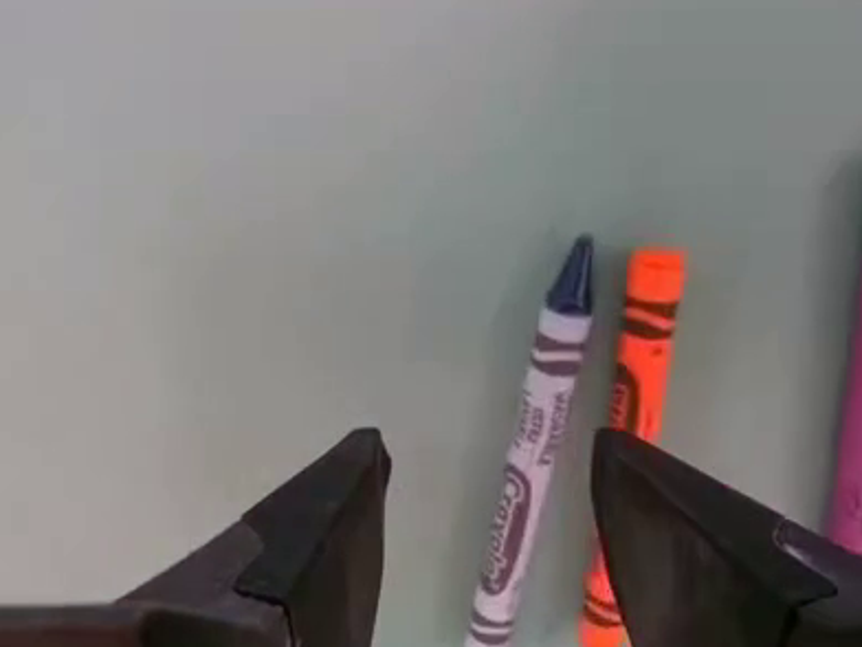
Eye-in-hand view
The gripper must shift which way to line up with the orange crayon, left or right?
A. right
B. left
A.
